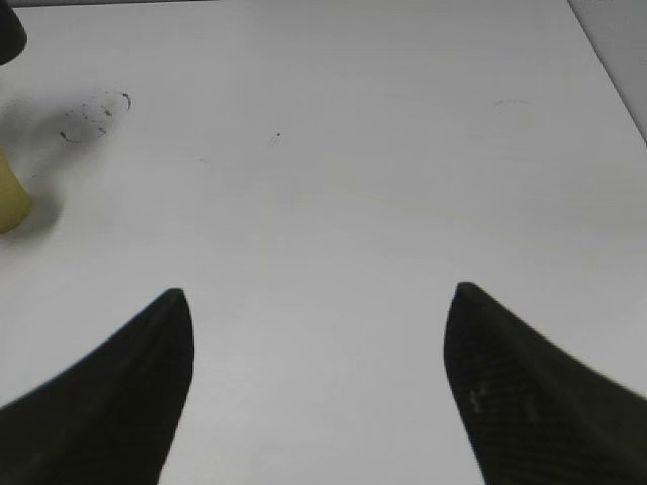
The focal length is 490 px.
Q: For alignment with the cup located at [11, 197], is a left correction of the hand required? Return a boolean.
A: true
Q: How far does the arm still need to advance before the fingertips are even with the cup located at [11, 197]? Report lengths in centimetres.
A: 28.5 cm
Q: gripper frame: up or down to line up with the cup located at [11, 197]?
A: down
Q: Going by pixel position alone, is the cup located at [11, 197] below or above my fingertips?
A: above
